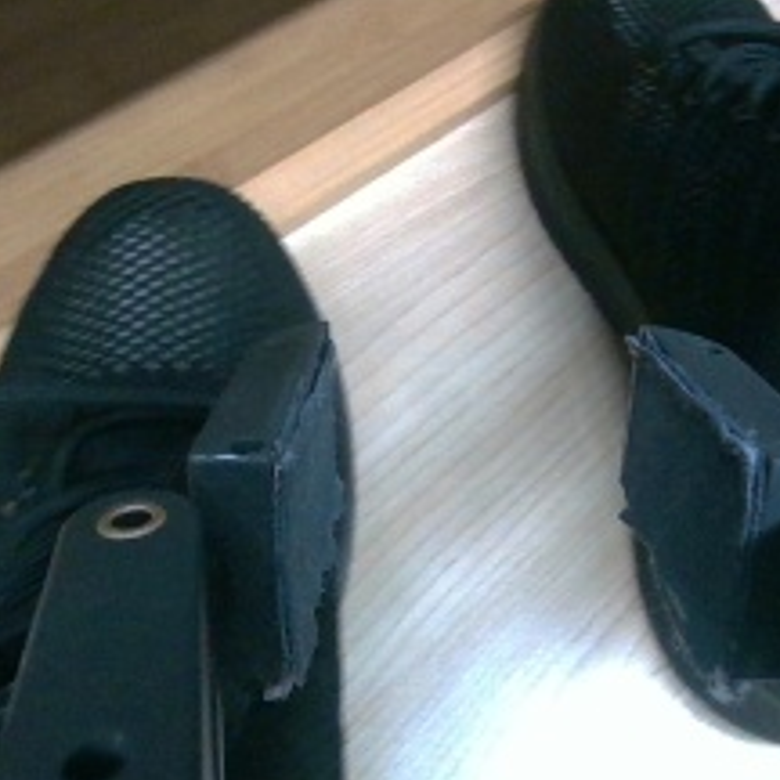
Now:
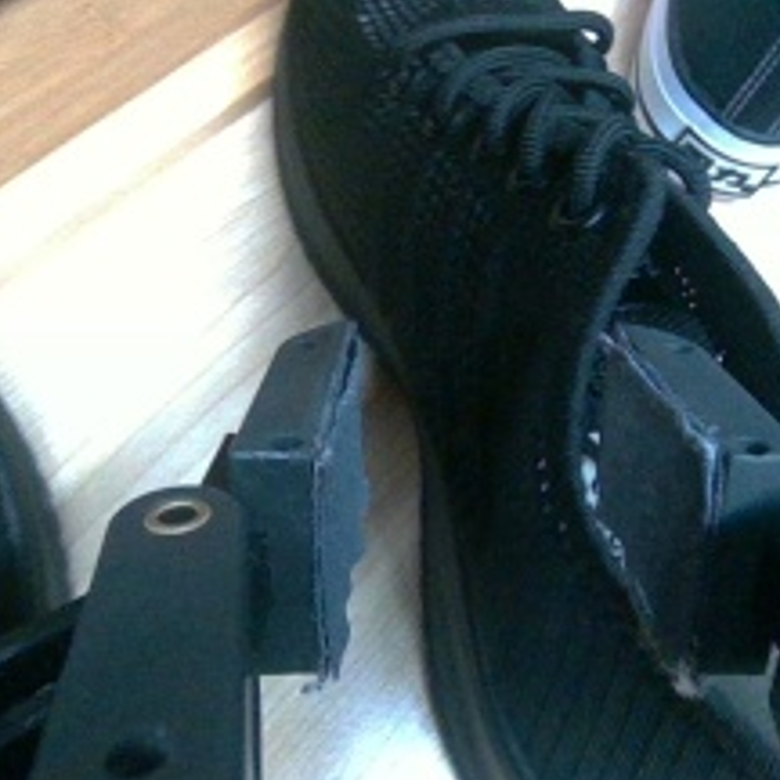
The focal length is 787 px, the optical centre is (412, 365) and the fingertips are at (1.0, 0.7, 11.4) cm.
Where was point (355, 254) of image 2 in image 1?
[598, 214]
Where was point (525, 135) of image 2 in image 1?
out of view
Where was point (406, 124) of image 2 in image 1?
[666, 102]
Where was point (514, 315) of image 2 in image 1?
[769, 247]
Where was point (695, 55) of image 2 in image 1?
out of view
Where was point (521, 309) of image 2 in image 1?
[777, 238]
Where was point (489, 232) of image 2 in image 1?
[750, 173]
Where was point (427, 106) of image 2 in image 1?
[686, 88]
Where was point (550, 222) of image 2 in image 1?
out of view
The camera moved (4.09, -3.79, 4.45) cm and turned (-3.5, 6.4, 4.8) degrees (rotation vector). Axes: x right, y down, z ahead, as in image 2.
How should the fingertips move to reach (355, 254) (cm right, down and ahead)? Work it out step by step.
Match in image 1: (598, 214)
Lens distortion: small
With the camera's turn undone = (598, 214) rotated by (3.5, -6.4, -4.8) degrees = (494, 155)
Disparity in x = 494 - 355 = 139 px
Pixels from centre = 494 - 412 = 82 px
Depth = (focal length · move right - pixels from centre · move ahead) / disparity = (787 · 4.09 - 82 · 4.45) / 139 = (3218.83 - 364.9) / 139 = 2853.93 / 139 = 20.5 cm
Right of the camera = (x - centre x) · depth / focal length = (355 - 412) · 20.5 / 787 = -1.5 cm
Down from the camera = (y - centre y) · depth / focal length = (254 - 365) · 20.5 / 787 = -2.9 cm
Offset = (right, down, depth) - fingertips = (-1.5, -2.9, 20.5) - (1.0, 0.7, 11.4) = (-2.5, -3.6, 9.1) cm
Between the fingers? no
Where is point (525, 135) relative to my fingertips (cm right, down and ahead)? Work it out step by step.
Match in image 1: out of view, so can't triangulate
Depth ≈ 14.5 cm
Right of the camera = (x - centre x) · depth / focal length = (525 - 412) · 14.5 / 787 = 2.1 cm
Down from the camera = (y - centre y) · depth / focal length = (135 - 365) · 14.5 / 787 = -4.2 cm
Offset = (right, down, depth) - fingertips = (2.1, -4.2, 14.5) - (1.0, 0.7, 11.4) = (1.1, -4.9, 3.1) cm
Between the fingers? no
